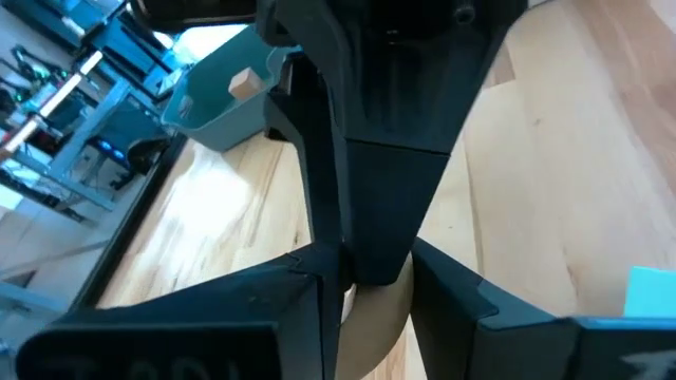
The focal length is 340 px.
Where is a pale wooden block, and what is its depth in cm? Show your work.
Location: (245, 86)
Edge pixels: (231, 93), (258, 76)
Span in pixels = √((258 - 231)² + (93 - 76)²) = 32 px
True span ≈ 4.0 cm
Distance from the camera = focal length × true span / span in pixels = 340 × 4.0 / 32 = 42.5 cm
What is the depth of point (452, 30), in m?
0.059
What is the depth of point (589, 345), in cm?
3.6
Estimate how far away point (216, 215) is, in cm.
38.6
